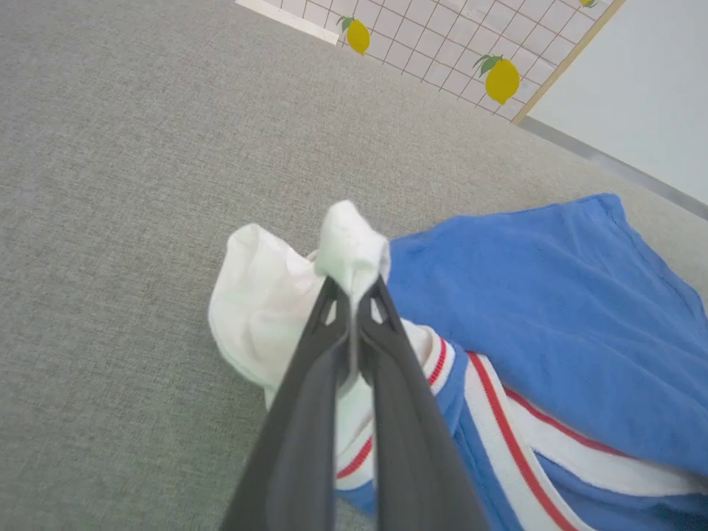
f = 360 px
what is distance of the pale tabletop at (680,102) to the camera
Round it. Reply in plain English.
Measured from the camera, the pale tabletop at (680,102) is 95 cm away.
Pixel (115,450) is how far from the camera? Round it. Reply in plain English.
By my estimate, pixel (115,450) is 13 cm from the camera.
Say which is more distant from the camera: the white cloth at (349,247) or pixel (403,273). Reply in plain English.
In terms of distance to the camera, between the white cloth at (349,247) and pixel (403,273) the larger belongs to pixel (403,273).
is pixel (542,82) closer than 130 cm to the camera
Yes
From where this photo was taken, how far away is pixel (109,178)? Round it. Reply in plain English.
The camera depth at pixel (109,178) is 17 cm.
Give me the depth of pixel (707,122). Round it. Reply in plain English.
The camera is separated from pixel (707,122) by 98 cm.
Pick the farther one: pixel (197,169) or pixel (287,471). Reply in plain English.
Of the two, pixel (197,169) and pixel (287,471), the farther is pixel (197,169).
